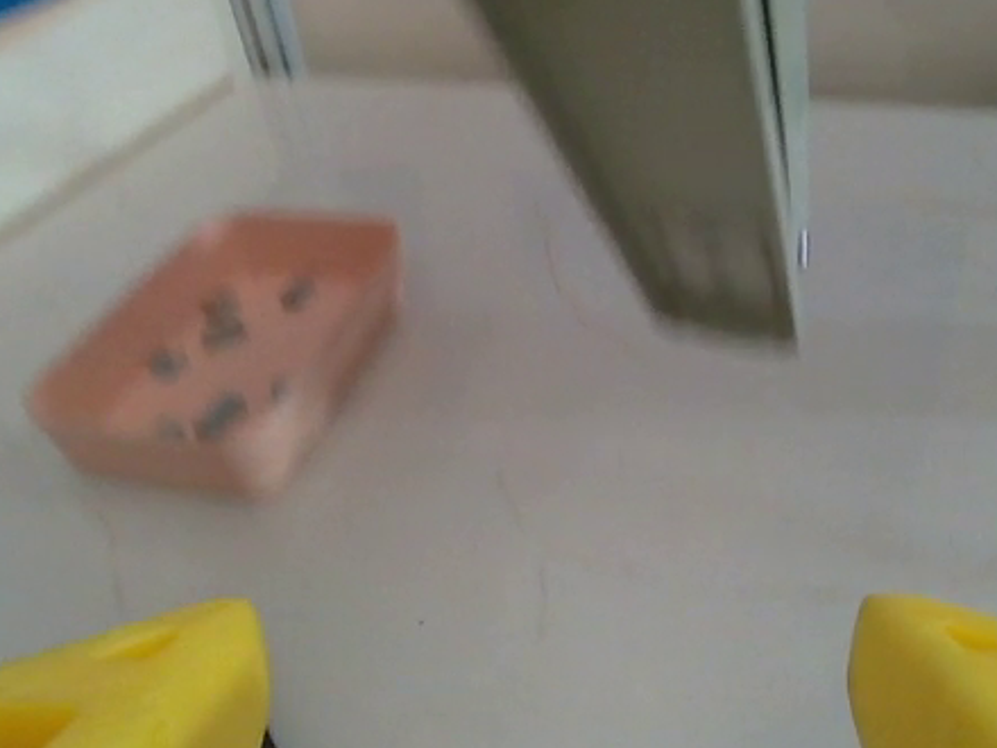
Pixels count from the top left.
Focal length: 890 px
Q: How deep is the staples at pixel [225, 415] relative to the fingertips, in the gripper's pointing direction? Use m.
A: 0.310 metres
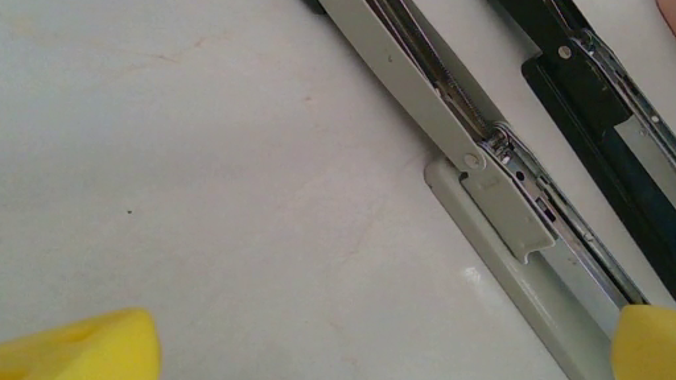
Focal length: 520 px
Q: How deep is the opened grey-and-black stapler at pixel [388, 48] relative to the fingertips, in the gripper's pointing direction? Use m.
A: 0.114 metres
